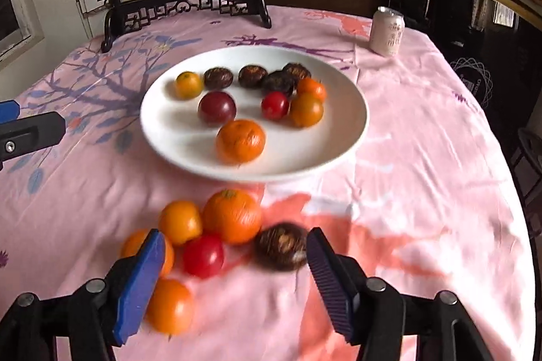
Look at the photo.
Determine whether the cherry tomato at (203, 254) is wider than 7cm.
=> Nope
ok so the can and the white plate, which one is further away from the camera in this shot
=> The can
